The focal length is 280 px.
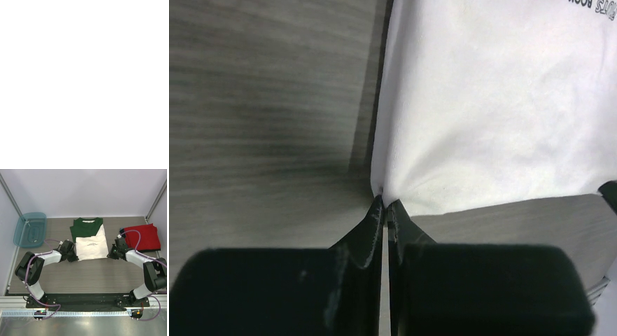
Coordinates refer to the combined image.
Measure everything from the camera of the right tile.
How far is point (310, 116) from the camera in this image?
0.379ft

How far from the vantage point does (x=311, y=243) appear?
5.69 inches

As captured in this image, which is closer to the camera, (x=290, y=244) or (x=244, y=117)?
(x=244, y=117)

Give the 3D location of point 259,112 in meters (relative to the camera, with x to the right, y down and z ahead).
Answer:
(-0.052, -0.022, 0.105)

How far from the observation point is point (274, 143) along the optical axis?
11.3 cm

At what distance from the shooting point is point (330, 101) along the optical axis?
117 millimetres

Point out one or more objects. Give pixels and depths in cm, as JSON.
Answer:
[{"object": "table", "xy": [260, 105], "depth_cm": 10.4}, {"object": "white shirt", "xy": [484, 105], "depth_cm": 15.5}]

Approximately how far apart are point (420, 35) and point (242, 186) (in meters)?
0.099

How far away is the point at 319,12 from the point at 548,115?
0.156 meters

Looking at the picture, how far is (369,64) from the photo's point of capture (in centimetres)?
11.9

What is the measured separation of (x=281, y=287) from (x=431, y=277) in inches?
0.67

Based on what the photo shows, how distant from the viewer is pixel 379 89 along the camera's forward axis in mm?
127

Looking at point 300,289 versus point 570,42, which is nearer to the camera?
point 300,289

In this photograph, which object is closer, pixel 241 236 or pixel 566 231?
pixel 241 236

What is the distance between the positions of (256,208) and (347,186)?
43 millimetres

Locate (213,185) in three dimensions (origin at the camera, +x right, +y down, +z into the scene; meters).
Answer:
(-0.071, 0.006, 0.108)

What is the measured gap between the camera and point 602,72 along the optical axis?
0.191m

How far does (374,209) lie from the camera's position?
120mm
